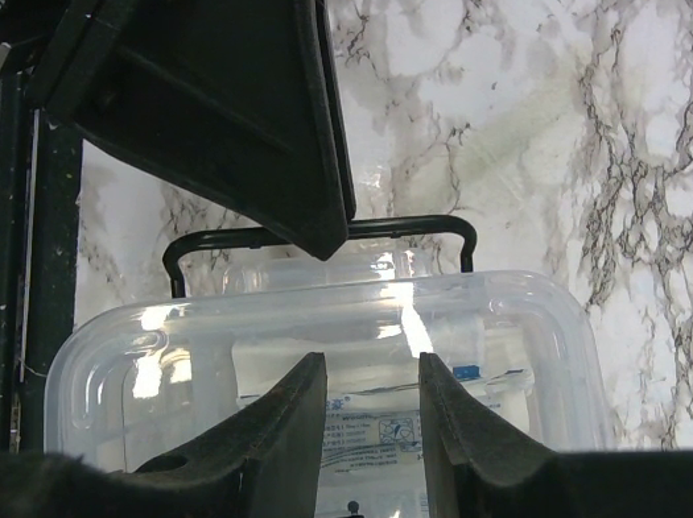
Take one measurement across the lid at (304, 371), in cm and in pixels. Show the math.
Real size: about 16.1 cm
Edges: (48, 383), (596, 358)
Size in the image = sqrt((596 - 48)^2 + (383 - 358)^2) = 549 px
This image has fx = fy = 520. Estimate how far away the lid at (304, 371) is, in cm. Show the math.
Depth = focal length * real size / size in the image = 520 * 16.1 / 549 = 15.2 cm
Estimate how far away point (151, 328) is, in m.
0.150
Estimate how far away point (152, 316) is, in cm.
15.2
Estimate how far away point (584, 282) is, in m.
0.313
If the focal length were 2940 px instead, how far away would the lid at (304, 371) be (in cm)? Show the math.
Depth = focal length * real size / size in the image = 2940 * 16.1 / 549 = 86.2 cm
